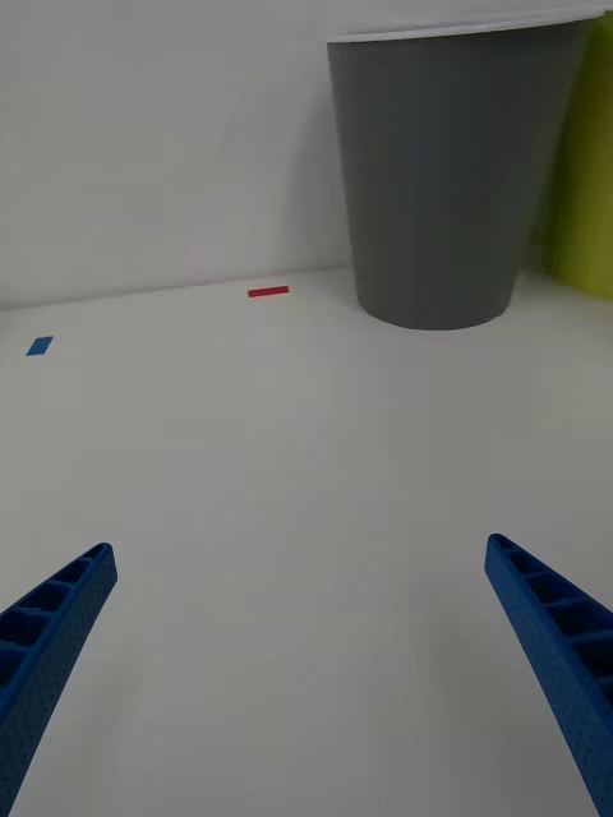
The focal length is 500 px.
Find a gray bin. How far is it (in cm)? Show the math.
Location: (446, 171)
Endpoints: (459, 36), (484, 321)
Size in pixels = sqrt((484 - 459)**2 + (321 - 36)**2) = 286 px
True size ~ 23.4 cm
Depth = focal length * true size / size in pixels = 500 * 23.4 / 286 = 40.9 cm
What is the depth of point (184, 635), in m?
0.250
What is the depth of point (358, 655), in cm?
23.8
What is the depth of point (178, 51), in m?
0.461
